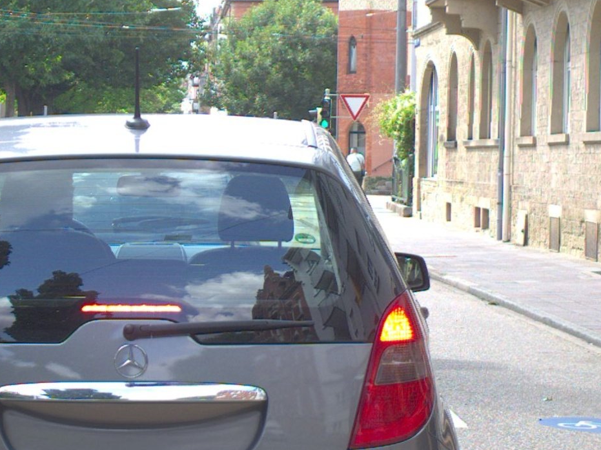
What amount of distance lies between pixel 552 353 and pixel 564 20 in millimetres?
19217

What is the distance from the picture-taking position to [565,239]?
35.6 m

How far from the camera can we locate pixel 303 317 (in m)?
6.09

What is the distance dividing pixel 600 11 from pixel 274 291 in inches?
1094

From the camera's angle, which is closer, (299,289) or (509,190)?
(299,289)

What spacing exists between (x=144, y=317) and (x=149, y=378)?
1.32ft

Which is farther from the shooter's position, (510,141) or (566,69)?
(510,141)

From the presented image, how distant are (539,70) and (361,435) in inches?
1311

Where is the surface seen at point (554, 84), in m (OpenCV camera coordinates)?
(4.39, -2.41, 38.38)

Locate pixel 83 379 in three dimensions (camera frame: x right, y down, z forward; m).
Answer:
(-0.55, 0.39, 5.56)

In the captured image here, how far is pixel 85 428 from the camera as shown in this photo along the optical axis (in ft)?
18.2

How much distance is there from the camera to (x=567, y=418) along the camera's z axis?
42.9ft

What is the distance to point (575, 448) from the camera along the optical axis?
1174 cm

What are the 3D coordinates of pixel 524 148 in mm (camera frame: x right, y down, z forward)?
(3949, -1343, 39183)

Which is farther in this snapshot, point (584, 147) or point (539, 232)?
point (539, 232)

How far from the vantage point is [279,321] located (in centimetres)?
575

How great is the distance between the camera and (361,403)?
5613 millimetres

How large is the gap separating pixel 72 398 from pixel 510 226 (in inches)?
1429

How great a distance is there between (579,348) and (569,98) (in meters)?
17.7

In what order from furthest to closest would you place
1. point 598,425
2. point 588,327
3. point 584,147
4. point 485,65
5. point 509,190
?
point 485,65
point 509,190
point 584,147
point 588,327
point 598,425

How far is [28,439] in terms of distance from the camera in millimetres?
5545

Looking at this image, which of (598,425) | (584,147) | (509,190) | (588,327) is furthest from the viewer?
(509,190)

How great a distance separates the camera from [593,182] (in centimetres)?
3344
